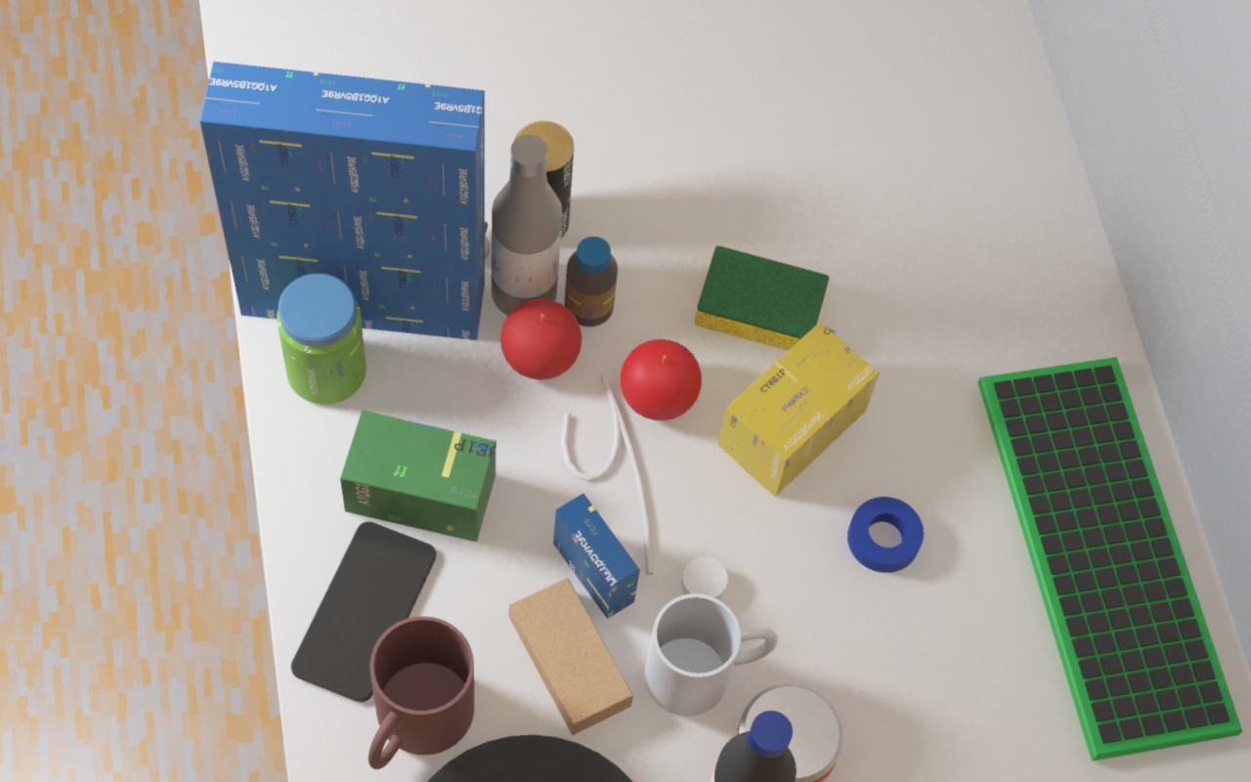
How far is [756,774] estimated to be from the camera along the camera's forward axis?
153.2 centimetres

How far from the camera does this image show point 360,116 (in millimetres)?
1615

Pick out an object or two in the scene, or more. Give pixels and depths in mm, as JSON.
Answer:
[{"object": "box", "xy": [351, 192], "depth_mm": 1676}]

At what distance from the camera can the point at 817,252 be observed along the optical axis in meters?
1.95

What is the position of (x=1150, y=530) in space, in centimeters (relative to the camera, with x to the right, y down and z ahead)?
(45.6, 12.1, 181.7)

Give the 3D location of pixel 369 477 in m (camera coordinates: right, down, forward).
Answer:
(-0.212, 0.072, 1.737)

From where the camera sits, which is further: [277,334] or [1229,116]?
[277,334]

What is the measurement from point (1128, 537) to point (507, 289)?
583 mm

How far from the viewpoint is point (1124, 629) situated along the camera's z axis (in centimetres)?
177.6

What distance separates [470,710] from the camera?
5.523 ft

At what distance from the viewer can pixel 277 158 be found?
5.389 ft

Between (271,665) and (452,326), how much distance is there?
72.4 centimetres

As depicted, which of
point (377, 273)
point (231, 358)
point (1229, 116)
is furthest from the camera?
point (231, 358)

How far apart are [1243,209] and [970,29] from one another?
1.568ft

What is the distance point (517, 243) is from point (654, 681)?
1.269 ft

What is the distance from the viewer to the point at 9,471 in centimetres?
251.6

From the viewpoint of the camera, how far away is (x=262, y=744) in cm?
238.2

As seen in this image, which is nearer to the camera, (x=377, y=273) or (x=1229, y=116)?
(x=1229, y=116)
